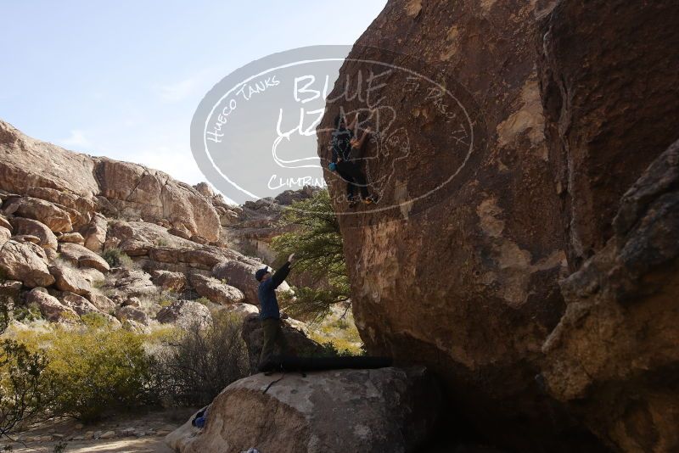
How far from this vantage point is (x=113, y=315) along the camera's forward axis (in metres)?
17.7

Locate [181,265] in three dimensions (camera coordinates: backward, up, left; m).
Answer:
(-25.39, -1.93, 7.75)

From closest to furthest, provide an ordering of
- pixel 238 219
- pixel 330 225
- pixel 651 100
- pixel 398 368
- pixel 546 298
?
pixel 651 100
pixel 546 298
pixel 398 368
pixel 330 225
pixel 238 219

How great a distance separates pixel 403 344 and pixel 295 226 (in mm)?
25047

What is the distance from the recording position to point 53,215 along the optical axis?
22359mm

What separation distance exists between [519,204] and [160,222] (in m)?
28.2

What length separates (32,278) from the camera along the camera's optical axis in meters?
17.6

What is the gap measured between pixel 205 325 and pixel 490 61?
1345cm

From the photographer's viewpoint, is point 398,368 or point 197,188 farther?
point 197,188

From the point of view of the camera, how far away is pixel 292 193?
44594 mm

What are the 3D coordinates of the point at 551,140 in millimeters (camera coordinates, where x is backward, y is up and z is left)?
(-3207, 533, -1309)

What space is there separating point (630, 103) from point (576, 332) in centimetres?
117

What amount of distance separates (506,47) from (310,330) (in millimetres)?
14616

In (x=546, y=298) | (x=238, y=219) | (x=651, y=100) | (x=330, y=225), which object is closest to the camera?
(x=651, y=100)

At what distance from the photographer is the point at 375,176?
6.48 meters

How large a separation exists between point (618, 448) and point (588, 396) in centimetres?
43

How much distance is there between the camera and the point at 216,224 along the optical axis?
33906 mm

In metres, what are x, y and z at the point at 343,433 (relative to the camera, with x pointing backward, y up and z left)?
(-4.58, -1.83, -0.03)

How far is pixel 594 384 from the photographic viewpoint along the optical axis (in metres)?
2.34

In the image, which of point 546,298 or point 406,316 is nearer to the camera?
point 546,298

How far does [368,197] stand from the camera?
6445 millimetres

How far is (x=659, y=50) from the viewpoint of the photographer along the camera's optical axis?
2.50 meters

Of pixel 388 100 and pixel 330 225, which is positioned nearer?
pixel 388 100
